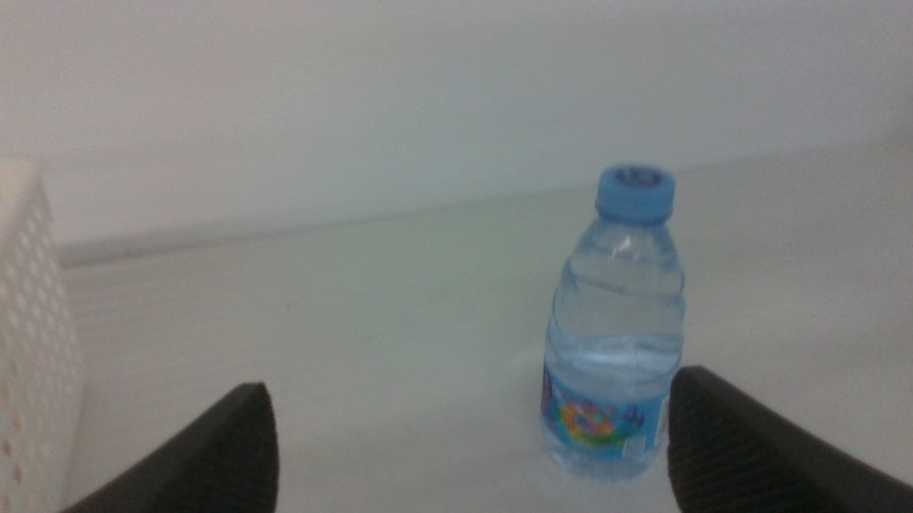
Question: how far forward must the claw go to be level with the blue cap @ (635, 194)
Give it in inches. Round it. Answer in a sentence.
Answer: Moving straight along its axis, the tool tip reaches the level of the blue cap @ (635, 194) after 6 in.

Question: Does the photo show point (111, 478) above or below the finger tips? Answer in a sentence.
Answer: In the photo, point (111, 478) is below the finger tips.

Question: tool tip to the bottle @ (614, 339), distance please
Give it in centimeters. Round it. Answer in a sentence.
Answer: The straight-line distance between the gripper tips and the bottle @ (614, 339) is 19 cm.

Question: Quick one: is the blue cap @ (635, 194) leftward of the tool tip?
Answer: No

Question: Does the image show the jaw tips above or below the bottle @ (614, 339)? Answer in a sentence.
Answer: In the image, the jaw tips are below the bottle @ (614, 339).

